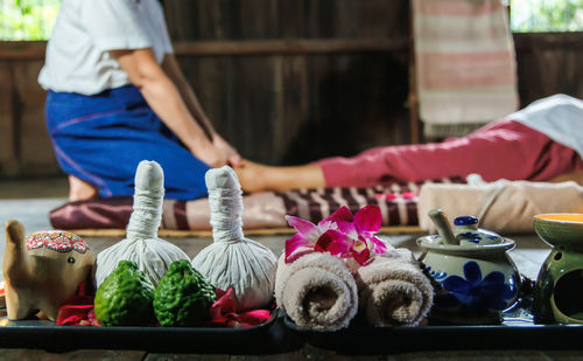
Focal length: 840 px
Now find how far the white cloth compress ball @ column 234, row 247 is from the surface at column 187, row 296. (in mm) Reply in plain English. Straight line: 125mm.
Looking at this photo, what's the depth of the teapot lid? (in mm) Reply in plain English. Maybe 1108mm.
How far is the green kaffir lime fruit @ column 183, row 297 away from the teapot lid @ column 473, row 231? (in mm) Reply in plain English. About 388mm, straight-line.
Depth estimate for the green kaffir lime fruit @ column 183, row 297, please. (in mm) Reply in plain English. Maybe 1044mm.
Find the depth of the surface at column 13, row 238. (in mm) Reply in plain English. Roughly 1074mm.
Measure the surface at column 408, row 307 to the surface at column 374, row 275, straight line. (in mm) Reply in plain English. Around 57mm.
